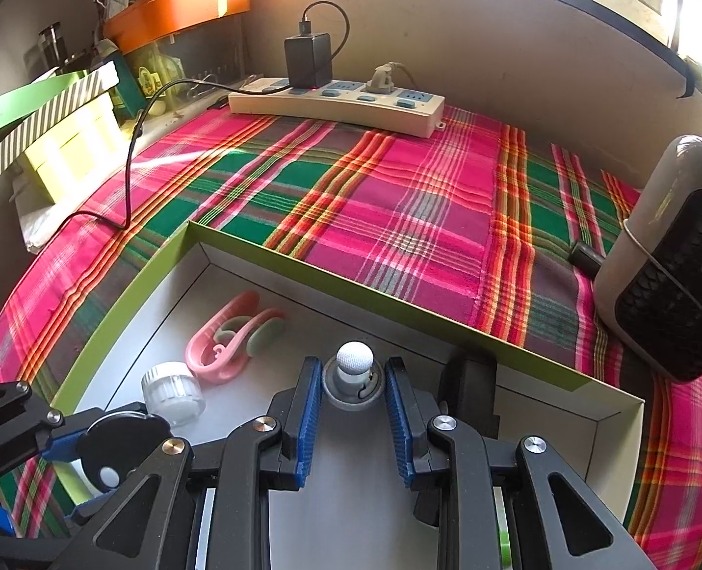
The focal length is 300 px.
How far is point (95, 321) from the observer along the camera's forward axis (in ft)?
0.479

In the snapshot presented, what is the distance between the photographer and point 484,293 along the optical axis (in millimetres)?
155

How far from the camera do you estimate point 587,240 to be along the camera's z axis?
0.603 feet

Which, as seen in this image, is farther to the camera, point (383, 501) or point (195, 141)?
point (195, 141)

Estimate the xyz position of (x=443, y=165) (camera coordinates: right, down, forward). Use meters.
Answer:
(0.077, -0.100, 0.230)

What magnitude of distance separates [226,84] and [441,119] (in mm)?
379

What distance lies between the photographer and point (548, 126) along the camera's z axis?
0.298m

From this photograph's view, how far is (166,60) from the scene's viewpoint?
11.65 inches

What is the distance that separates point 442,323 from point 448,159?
185 millimetres

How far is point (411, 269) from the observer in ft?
0.537

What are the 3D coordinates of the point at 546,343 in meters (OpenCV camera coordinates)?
(0.105, 0.031, 0.135)

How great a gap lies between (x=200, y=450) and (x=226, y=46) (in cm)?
56.7

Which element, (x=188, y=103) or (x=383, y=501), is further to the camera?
(x=188, y=103)

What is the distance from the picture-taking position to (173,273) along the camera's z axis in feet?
0.460

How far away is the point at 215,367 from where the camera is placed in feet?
0.369

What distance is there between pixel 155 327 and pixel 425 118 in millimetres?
267

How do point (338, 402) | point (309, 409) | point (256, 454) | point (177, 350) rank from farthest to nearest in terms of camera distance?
point (177, 350) > point (338, 402) > point (309, 409) > point (256, 454)
